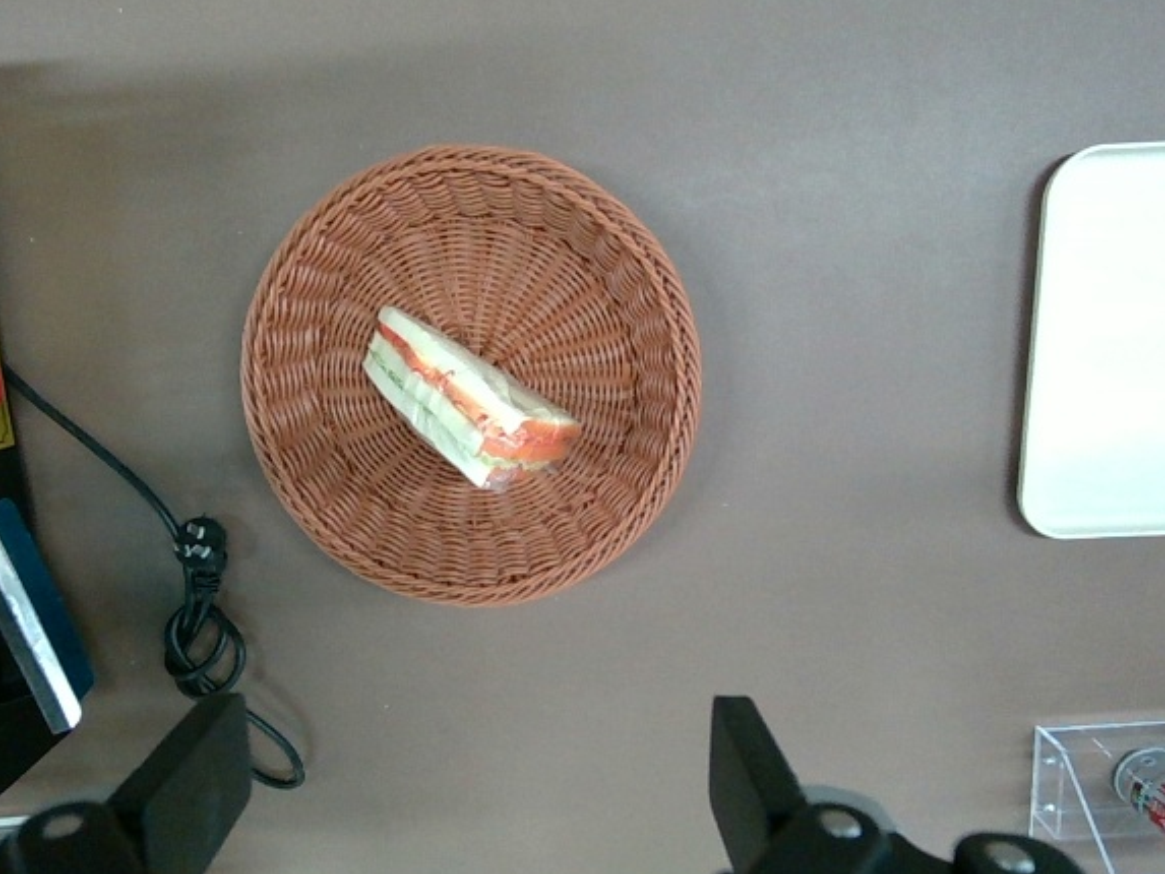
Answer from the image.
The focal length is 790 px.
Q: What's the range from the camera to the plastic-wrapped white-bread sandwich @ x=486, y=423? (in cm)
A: It's 43.6 centimeters away.
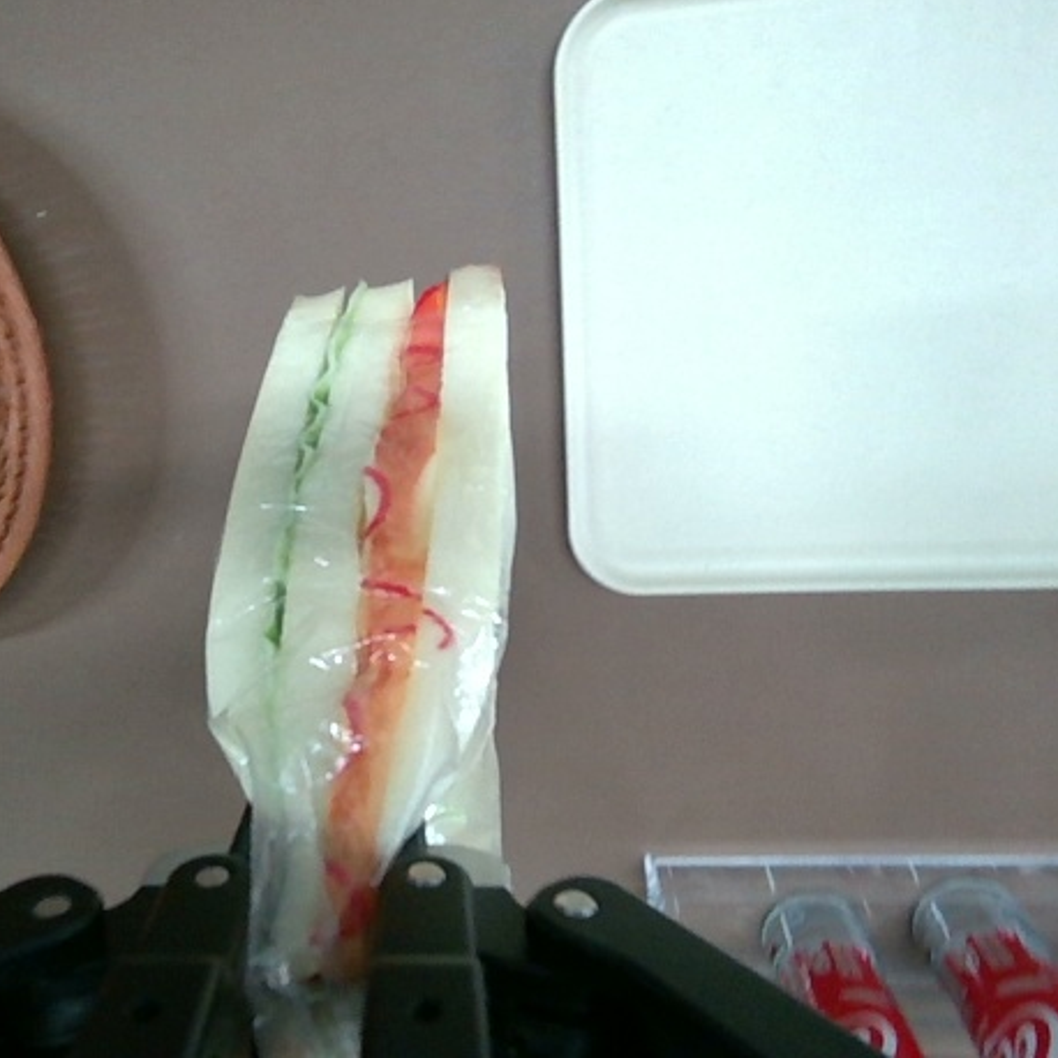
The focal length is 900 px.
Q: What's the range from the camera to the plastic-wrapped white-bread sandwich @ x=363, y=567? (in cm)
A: It's 14.4 centimeters away.
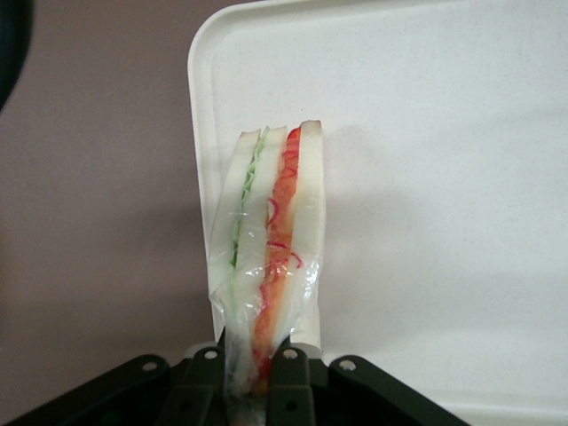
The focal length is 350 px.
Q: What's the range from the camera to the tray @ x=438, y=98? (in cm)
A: It's 20.1 centimeters away.
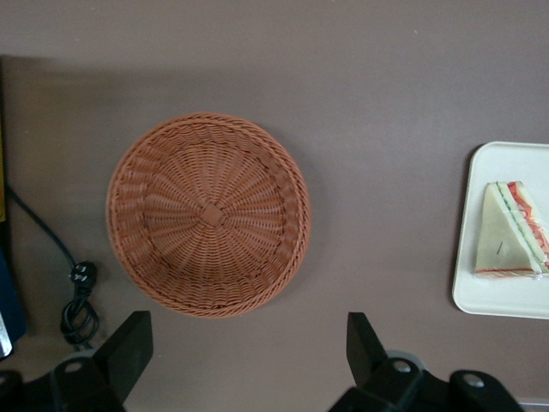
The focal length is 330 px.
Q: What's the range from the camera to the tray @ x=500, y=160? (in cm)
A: It's 49.6 centimeters away.
